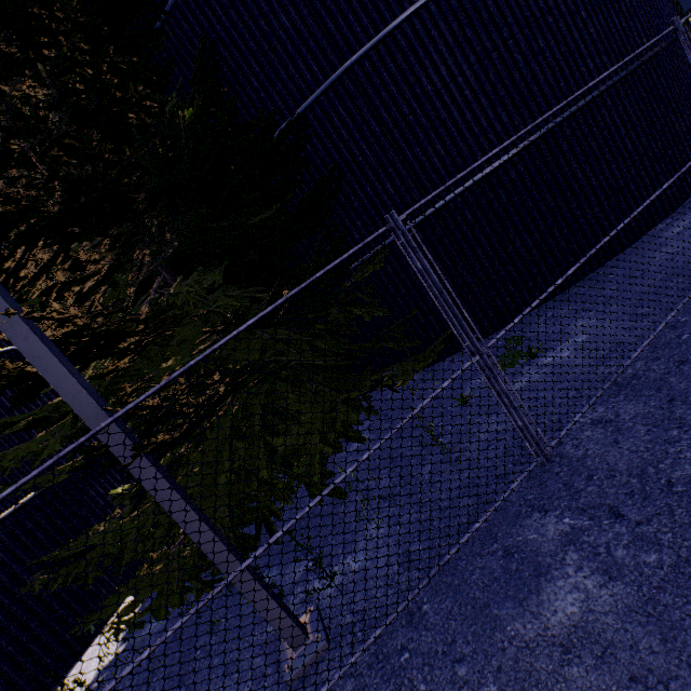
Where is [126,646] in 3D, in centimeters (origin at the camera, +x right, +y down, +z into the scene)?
(-371, 510, 586)

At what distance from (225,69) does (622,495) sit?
9318 mm

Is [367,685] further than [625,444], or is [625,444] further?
[625,444]

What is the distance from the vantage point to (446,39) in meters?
6.33

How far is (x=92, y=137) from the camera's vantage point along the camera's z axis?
3.23 m

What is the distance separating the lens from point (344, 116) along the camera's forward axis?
6.79 meters

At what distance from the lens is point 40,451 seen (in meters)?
4.84

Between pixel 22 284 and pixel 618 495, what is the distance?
8.14m

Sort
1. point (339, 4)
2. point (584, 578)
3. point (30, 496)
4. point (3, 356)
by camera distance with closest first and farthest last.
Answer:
1. point (584, 578)
2. point (339, 4)
3. point (30, 496)
4. point (3, 356)

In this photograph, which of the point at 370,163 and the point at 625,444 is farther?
the point at 370,163

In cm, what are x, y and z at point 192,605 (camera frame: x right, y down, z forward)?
(-238, 405, 539)

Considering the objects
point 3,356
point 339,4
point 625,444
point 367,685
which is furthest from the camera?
point 3,356

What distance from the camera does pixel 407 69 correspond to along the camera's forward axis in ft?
21.2

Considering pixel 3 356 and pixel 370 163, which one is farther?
pixel 3 356

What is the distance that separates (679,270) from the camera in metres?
5.39

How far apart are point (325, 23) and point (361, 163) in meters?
2.43

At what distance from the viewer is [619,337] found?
489 cm

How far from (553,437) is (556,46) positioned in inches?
289

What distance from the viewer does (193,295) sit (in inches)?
219

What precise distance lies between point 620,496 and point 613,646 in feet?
3.94

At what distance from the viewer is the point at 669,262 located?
5.74m

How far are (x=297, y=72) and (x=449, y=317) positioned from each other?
20.6 ft

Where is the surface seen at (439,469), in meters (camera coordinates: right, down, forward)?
(1.32, 1.73, 4.82)
